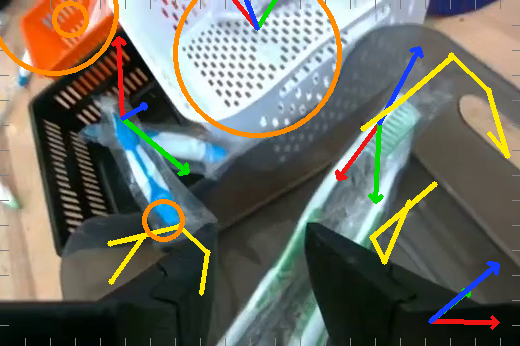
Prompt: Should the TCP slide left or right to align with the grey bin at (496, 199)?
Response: Right.

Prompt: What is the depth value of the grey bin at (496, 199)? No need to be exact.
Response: 14 cm.

